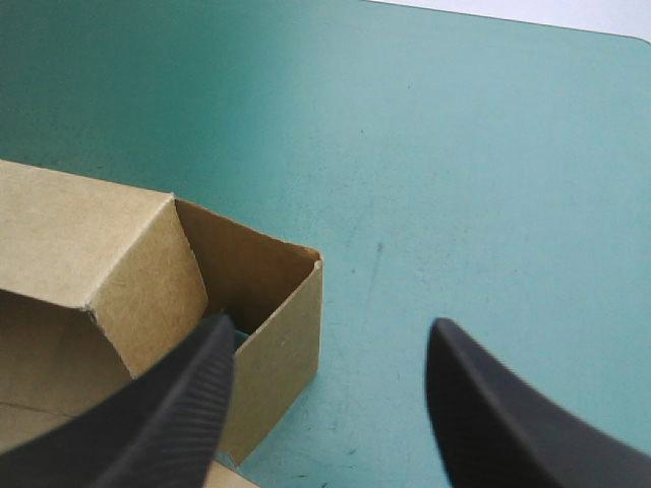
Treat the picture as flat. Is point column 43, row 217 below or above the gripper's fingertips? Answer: In the picture, point column 43, row 217 is above the gripper's fingertips.
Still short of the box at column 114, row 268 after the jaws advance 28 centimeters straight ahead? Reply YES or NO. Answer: NO
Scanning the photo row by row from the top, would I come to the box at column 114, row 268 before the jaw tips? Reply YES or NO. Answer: YES.
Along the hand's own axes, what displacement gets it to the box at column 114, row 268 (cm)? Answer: You'd move 11.3 centimeters left, 4.6 centimeters down and 13.9 centimeters forward.
